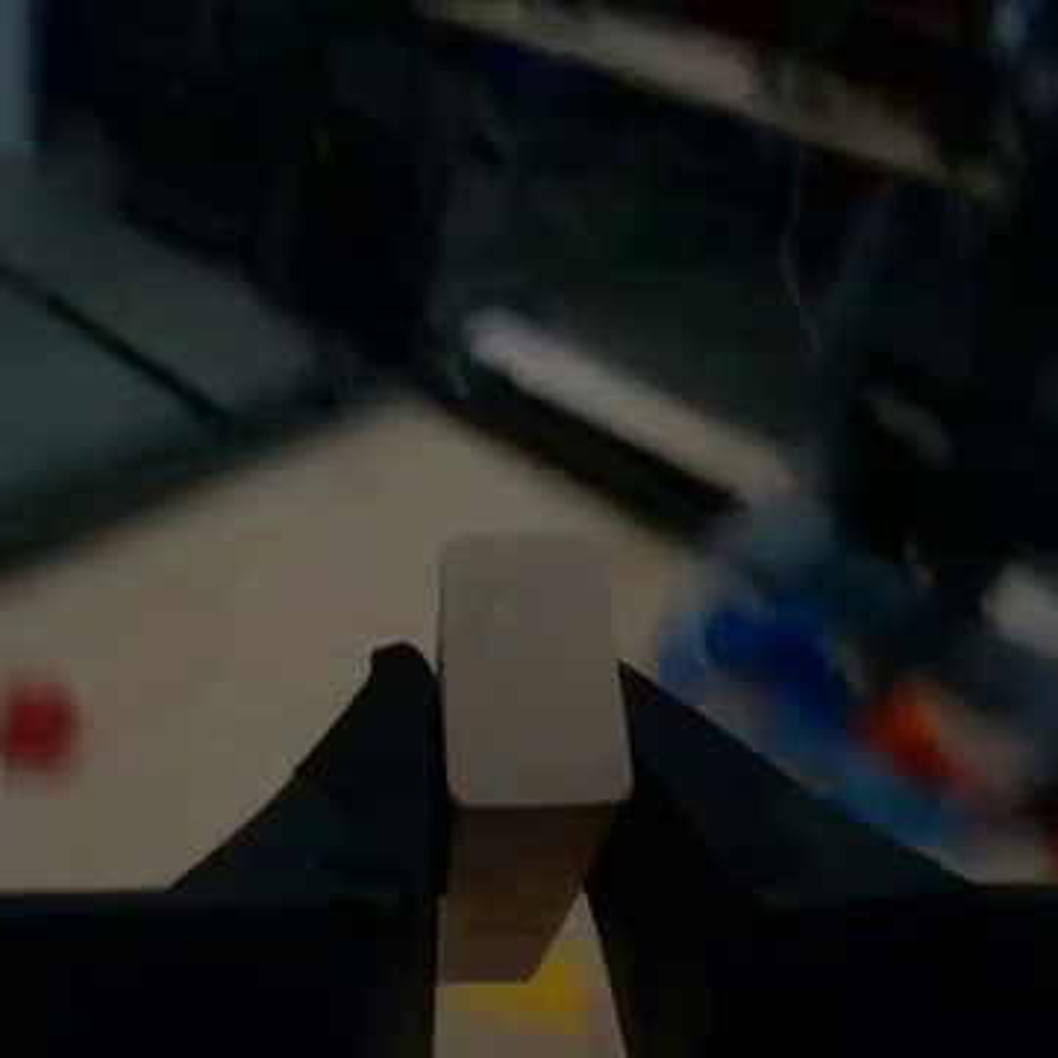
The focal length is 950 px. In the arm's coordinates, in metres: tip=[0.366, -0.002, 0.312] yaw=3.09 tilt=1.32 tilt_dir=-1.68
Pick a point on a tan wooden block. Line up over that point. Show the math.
Tan wooden block: pixel (533, 683)
Going straight down, the gripper lands: below the image
Error right in the image: about -0.006 m
Error up in the image: about -0.019 m, ignoring height (the point only appears above the landing spot because of the viewpoint)
Image right, in the arm's axes = (cos(yaw), sin(yaw)) = (cos(3.09), sin(3.09)) = (-0.999, 0.052)
Image up, in the arm's axes = (-sin(yaw), cos(yaw)) = (-0.052, -0.999)
Move = error right * image right + error up * image up = -0.006 * (-0.999, 0.052) + (-0.019) * (-0.052, -0.999) = (0.007, 0.019) m
Goal = tip + move = (0.366, -0.002) + (0.007, 0.019) = (0.373, 0.017) m
Distance to move = sqrt(0.007^2 + 0.019^2) = 0.02025 m
Lined up already (within 0.02 m)? 0.02025 >= 0.02, so no
